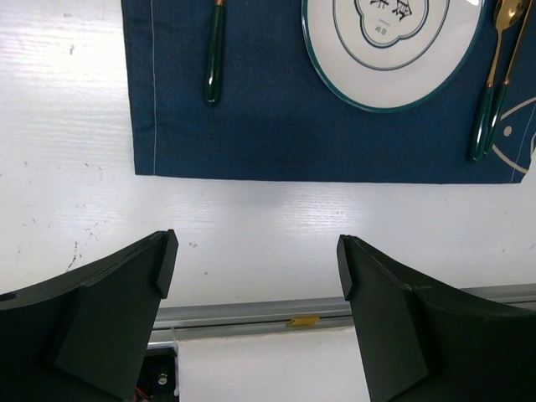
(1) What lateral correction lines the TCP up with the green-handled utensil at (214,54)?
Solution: left by 4.3 cm
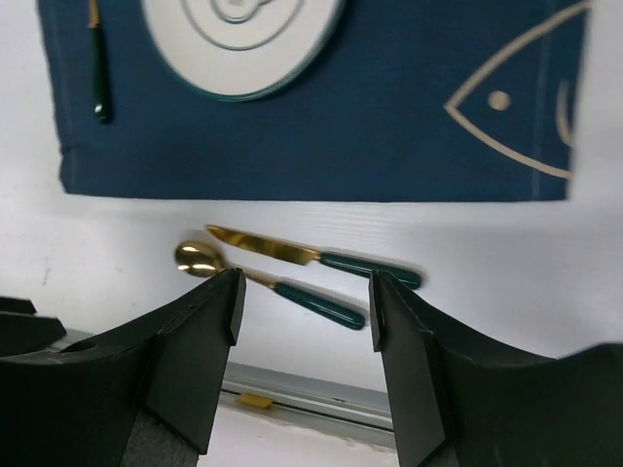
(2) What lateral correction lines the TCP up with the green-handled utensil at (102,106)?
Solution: left by 20.3 cm
